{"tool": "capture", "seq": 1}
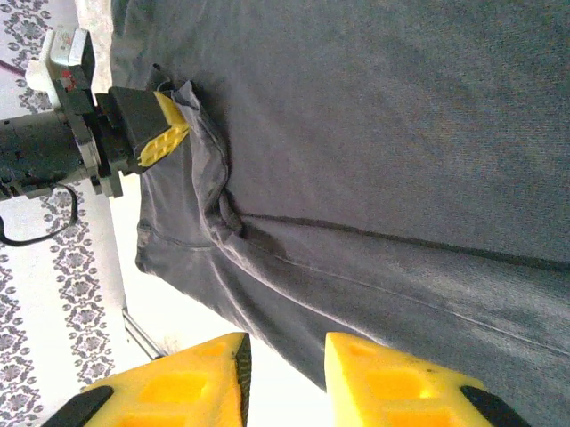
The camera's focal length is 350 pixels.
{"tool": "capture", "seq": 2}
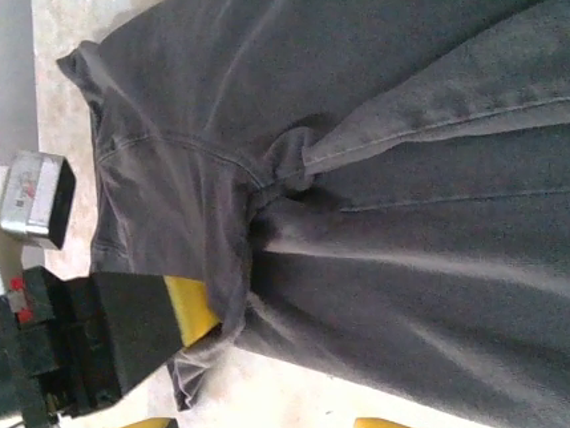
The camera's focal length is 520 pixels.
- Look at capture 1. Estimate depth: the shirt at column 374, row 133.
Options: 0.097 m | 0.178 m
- 0.178 m
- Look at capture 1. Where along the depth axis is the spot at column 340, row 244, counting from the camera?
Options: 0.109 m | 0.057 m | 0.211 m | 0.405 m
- 0.211 m
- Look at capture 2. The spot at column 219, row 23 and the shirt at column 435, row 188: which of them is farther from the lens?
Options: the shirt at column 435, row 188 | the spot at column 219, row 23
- the spot at column 219, row 23
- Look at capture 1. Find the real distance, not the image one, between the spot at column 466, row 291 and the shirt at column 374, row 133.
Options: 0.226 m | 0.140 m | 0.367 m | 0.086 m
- 0.086 m
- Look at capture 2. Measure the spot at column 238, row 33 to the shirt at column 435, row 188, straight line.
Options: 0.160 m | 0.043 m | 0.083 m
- 0.160 m
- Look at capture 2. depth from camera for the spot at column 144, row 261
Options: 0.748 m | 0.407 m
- 0.407 m
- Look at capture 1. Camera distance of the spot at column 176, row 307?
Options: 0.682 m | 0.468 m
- 0.468 m
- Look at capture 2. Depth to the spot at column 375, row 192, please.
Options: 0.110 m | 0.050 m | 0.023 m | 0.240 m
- 0.240 m
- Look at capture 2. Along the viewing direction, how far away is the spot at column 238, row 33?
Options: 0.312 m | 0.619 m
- 0.312 m
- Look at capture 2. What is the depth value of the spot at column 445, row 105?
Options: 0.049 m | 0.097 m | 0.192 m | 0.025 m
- 0.192 m
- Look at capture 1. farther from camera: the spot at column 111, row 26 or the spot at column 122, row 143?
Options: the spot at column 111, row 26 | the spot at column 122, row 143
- the spot at column 111, row 26
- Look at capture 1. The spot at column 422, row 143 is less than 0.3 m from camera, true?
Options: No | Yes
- Yes
